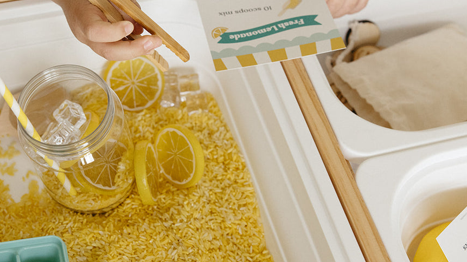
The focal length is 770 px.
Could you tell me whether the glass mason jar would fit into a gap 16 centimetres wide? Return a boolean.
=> true
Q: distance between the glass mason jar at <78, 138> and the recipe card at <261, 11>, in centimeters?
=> 19 centimetres
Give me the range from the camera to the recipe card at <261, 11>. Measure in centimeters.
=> 67 centimetres
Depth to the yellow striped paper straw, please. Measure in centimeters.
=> 62 centimetres
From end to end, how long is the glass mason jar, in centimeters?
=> 13 centimetres
